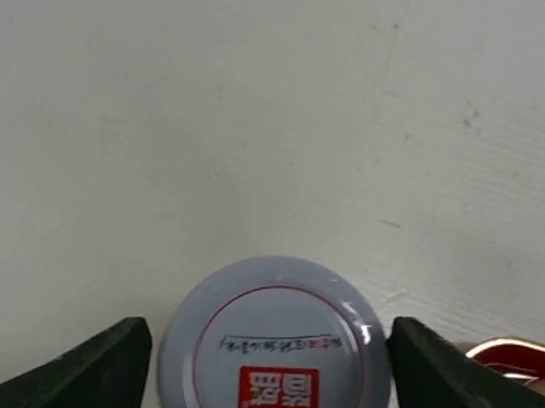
pixel (x=53, y=50) depth from viewpoint - 10.6 inches
distance from camera to pixel (x=114, y=173) - 10.0 inches
pixel (x=286, y=264) camera depth - 5.6 inches
depth of pixel (x=229, y=251) - 9.7 inches
pixel (x=11, y=40) depth - 10.6 inches
est. distance pixel (x=53, y=50) to pixel (x=114, y=173) - 2.5 inches
estimated depth of pixel (x=410, y=58) - 11.2 inches
pixel (x=257, y=218) observed depth - 10.0 inches
